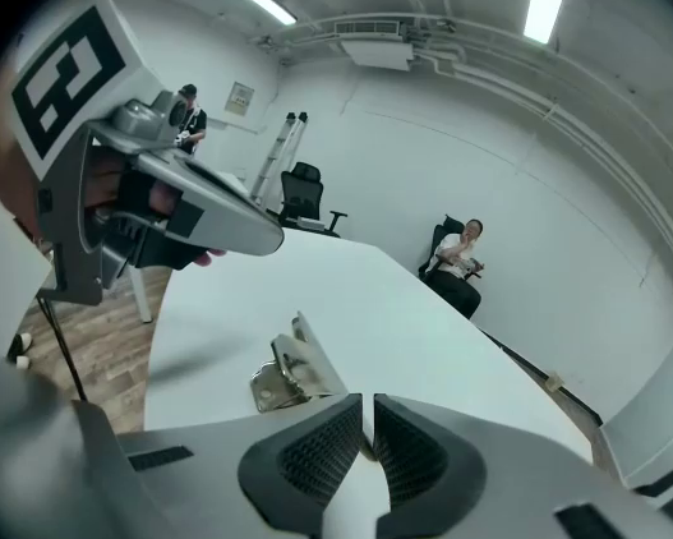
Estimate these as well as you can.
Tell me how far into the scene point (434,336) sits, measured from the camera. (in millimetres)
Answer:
347 mm
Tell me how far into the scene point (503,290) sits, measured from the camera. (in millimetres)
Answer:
1829 mm
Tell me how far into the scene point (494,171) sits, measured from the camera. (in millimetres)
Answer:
1717 mm
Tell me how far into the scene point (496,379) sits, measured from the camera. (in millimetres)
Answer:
268 mm
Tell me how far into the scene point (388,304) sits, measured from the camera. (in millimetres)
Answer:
402 mm
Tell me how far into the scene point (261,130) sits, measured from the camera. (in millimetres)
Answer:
3249 mm
